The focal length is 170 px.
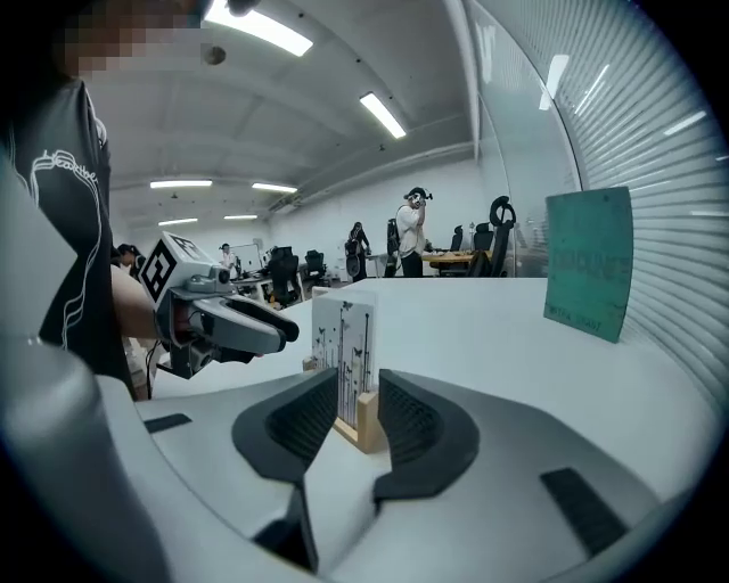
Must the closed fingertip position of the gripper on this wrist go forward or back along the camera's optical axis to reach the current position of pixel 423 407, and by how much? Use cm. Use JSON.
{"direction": "back", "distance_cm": 3.9}

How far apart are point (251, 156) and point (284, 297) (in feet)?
12.537

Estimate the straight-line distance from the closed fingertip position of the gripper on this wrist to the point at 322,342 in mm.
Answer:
75

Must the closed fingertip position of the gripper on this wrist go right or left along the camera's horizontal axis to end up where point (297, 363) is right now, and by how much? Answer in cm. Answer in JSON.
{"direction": "left", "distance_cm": 11.8}

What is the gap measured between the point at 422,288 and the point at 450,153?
12.963ft

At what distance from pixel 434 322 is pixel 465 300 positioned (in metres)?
0.183

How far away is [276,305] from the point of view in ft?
8.797

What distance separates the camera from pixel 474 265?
1.003 meters

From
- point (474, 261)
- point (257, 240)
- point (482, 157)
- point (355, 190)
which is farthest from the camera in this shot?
point (257, 240)

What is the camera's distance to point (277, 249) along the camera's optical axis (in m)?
2.379

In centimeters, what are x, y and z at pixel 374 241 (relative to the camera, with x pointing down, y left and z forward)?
(-131.0, -36.1, 477.4)

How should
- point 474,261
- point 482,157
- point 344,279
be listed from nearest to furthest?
1. point 474,261
2. point 482,157
3. point 344,279

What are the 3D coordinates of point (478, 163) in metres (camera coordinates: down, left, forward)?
(-2.508, -2.360, 2.601)

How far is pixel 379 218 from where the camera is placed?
4.495 metres

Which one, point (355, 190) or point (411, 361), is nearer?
point (411, 361)

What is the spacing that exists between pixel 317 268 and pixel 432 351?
5128 millimetres

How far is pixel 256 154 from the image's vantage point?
3.216 meters

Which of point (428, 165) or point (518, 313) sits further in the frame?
point (428, 165)

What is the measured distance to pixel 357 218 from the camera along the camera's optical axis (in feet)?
15.944

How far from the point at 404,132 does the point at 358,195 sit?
7.864 feet

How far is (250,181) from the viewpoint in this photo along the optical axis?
3.934 m

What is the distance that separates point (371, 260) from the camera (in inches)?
178.90

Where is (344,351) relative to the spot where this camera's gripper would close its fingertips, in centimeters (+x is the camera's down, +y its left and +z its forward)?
(0.5, 0.8, 4.4)

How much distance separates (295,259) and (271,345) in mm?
2736

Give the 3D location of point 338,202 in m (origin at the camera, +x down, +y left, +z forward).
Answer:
(-2.696, 0.706, 5.037)

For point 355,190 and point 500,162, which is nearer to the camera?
point 500,162

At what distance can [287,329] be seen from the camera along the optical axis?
0.197 m
